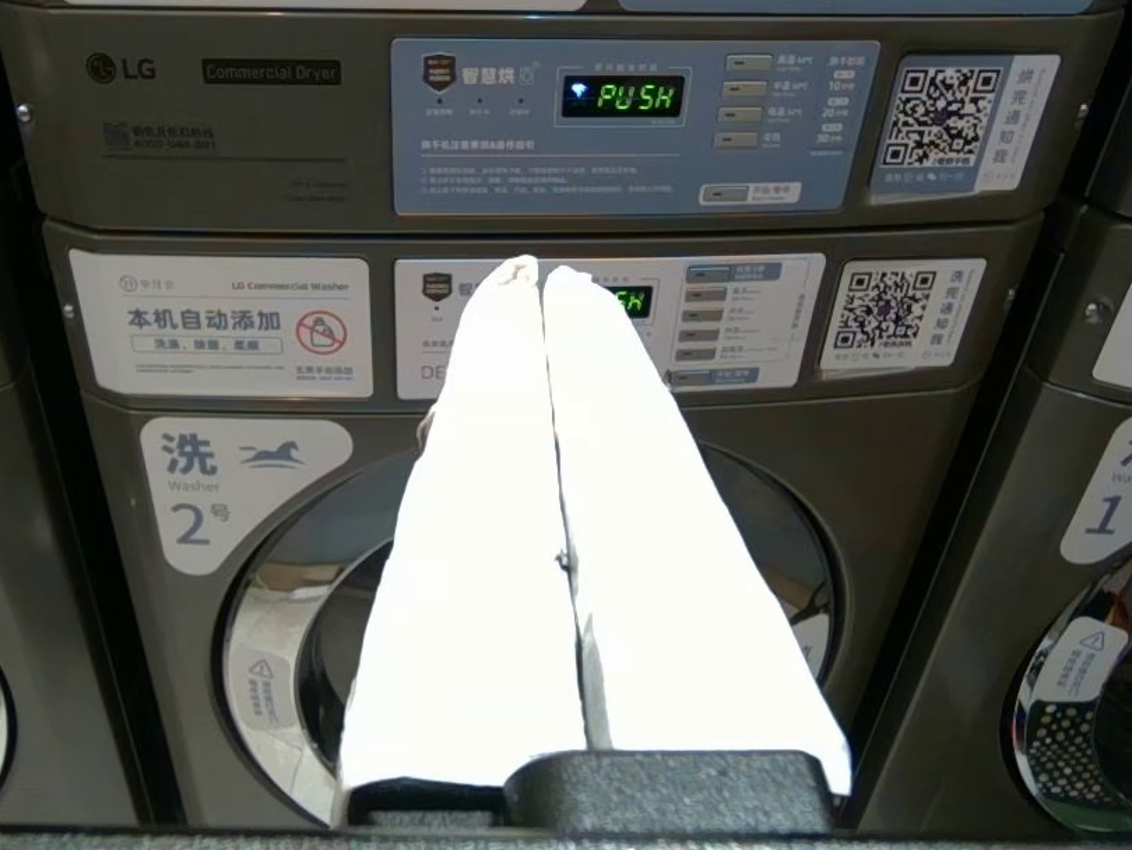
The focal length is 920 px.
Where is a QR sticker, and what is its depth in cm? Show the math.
Position in the image: (942, 111)
Edge pixels: (942, 67), (942, 167)
Span in the image = 167 − 67 = 100 px
Real span ≈ 6.1 cm
Distance = focal length × real span ÷ span in the image = 920 × 6.1 ÷ 100 = 56.1 cm
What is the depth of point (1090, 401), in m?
0.67
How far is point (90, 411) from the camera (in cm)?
64.4
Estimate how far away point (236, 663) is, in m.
0.77
